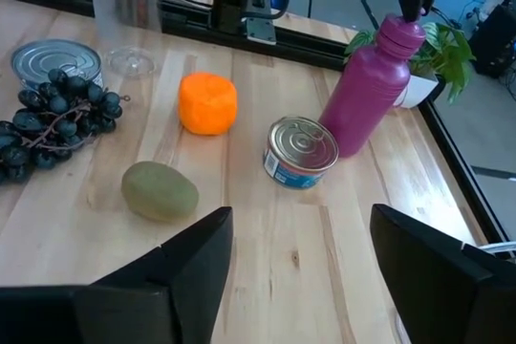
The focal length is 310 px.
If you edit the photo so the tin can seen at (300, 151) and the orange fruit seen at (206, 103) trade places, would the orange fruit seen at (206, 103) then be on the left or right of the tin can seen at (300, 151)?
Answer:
right
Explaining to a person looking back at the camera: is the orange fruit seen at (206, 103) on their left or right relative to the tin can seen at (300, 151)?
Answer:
right
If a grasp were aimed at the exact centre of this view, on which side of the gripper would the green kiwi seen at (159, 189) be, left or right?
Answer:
left
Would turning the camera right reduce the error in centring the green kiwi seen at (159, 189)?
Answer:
no
